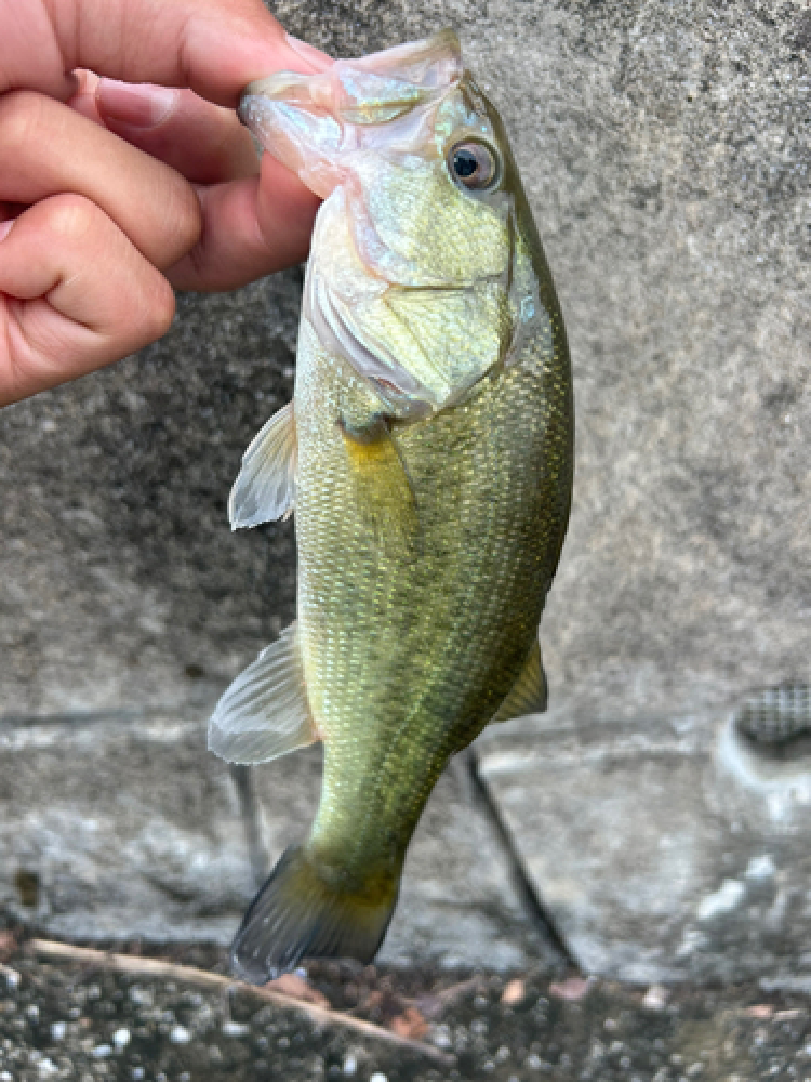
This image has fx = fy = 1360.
**Question:** Please report the distance between the lens and the twig at pixel (230, 983). (Unit: millimeters)
**Answer:** That's 556 millimetres.

**Question:** Estimate the camera's range to the point at (613, 929). (Unit: millimeters)
**Answer:** 567 millimetres, roughly.

**Question:** Where along the depth axis is the point at (489, 676), counting from the camera? (Unit: millimeters)
**Answer:** It's roughly 382 millimetres from the lens.

**Question:** Does the point at (31, 117) lie beyond 500 millimetres of the camera? (Y/N)
**Answer:** N

**Question:** How far off is the point at (74, 526) from whoever took this picture? (Unit: millimeters)
**Answer:** Somewhere near 476 millimetres.

**Question:** The twig at pixel (230, 983) from the point at (31, 117), distance? (Unit: millimeters)
**Answer:** Approximately 361 millimetres.

